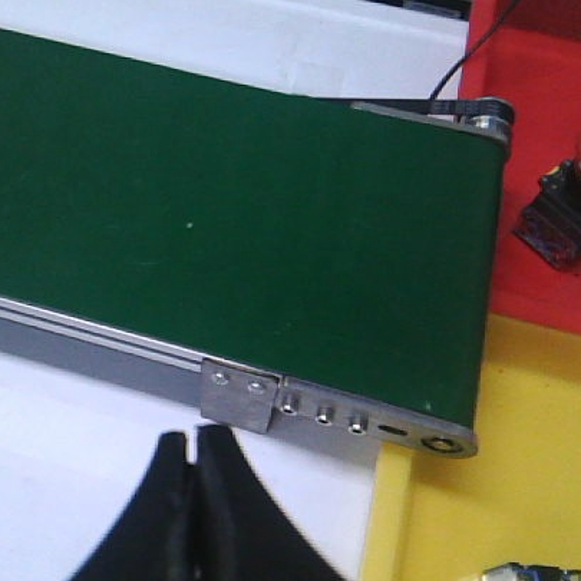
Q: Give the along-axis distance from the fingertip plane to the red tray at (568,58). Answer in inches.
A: 14.7 inches ahead.
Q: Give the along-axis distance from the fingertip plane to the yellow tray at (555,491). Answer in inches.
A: 6.8 inches ahead.
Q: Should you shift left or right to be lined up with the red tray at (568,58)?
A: I'd say right.
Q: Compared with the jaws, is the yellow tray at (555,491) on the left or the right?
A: Hmm, right.
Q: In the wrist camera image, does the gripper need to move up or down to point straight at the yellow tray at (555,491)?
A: Nudge it down.
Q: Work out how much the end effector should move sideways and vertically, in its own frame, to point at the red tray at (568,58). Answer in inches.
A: You'd move 9.5 inches to the right and 2.1 inches up.
